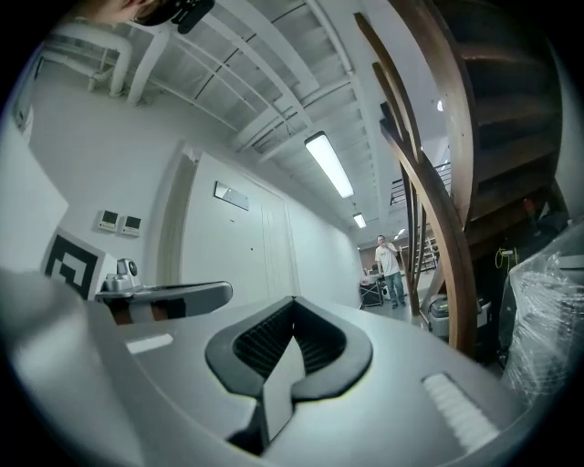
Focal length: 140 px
How far apart, point to point, are the surface at <256, 165> and the surface at <208, 274>?
1) 106.2 centimetres
2) 62.6 centimetres
=> 1) 106.2 centimetres
what's the real distance the surface at <335, 115> to the surface at <231, 277>
1) 84.3 centimetres
2) 153.4 centimetres
3) 279.4 centimetres
4) 46.3 centimetres
=> 2) 153.4 centimetres
Which is farther out, the surface at <329, 238> or the surface at <335, 115>?
1) the surface at <329, 238>
2) the surface at <335, 115>
=> 1) the surface at <329, 238>
Which is farther away in this picture, the surface at <208, 274> or the surface at <256, 165>?
1) the surface at <208, 274>
2) the surface at <256, 165>
=> 2) the surface at <256, 165>
Is the surface at <209, 258> more than 30 centimetres from where the picture was taken?
1) No
2) Yes
=> 2) Yes
the surface at <231, 277> vs the surface at <319, 186>, which is further away
1) the surface at <231, 277>
2) the surface at <319, 186>
=> 2) the surface at <319, 186>
What is the Euclidean distance between the surface at <319, 186> and the surface at <329, 238>?
1) 123.4 centimetres
2) 88.0 centimetres
=> 2) 88.0 centimetres
